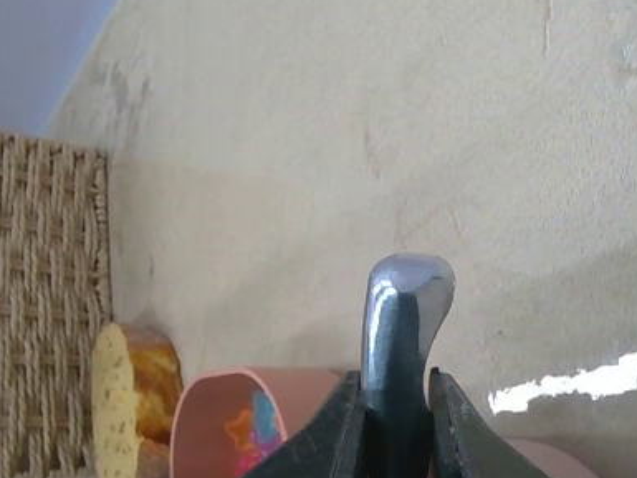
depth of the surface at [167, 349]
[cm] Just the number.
39.6
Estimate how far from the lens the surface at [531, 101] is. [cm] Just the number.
20.2
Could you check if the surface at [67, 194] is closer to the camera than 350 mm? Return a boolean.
False
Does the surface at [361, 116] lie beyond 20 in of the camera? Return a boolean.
False
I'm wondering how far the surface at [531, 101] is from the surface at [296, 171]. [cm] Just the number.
13.2
